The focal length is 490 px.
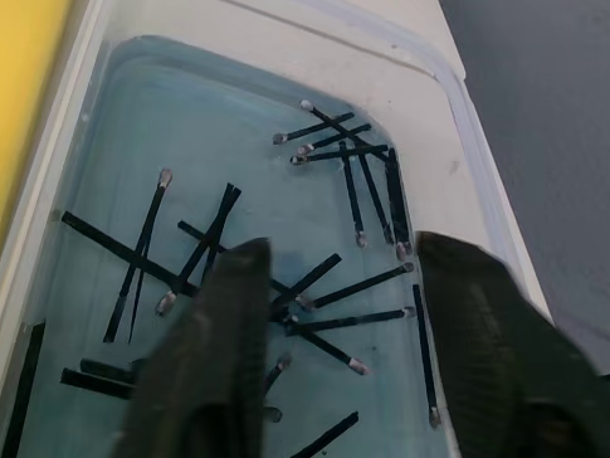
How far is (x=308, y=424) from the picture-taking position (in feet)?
0.51

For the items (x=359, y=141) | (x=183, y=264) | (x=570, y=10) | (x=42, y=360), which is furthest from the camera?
(x=570, y=10)

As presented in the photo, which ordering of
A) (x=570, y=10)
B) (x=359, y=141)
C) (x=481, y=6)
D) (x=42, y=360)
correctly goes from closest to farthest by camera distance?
(x=42, y=360), (x=359, y=141), (x=570, y=10), (x=481, y=6)

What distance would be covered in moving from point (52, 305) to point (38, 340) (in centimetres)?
1.0

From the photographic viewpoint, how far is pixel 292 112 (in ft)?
0.70

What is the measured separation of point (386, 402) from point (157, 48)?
16.1 centimetres

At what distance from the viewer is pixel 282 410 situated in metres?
0.15

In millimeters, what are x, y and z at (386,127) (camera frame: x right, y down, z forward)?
(41, -51, 242)

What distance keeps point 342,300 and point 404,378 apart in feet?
0.12

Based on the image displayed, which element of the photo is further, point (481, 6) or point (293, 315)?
point (481, 6)

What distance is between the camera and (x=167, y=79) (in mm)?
186

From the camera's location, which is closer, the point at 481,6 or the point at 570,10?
the point at 570,10

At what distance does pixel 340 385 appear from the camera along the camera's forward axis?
0.17 metres

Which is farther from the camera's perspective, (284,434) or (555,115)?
(555,115)

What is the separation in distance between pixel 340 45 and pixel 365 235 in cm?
11.6

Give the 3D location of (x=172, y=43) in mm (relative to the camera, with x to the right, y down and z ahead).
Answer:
(-55, -77, 198)

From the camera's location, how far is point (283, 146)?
0.20 m

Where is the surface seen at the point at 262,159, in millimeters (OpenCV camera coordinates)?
(-17, -28, 192)

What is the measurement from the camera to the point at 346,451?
15.7 centimetres

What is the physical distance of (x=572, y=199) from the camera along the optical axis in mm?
356

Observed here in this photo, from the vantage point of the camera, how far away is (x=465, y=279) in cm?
7.9

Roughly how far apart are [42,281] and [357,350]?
0.341 ft

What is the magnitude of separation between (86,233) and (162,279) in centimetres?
2.7
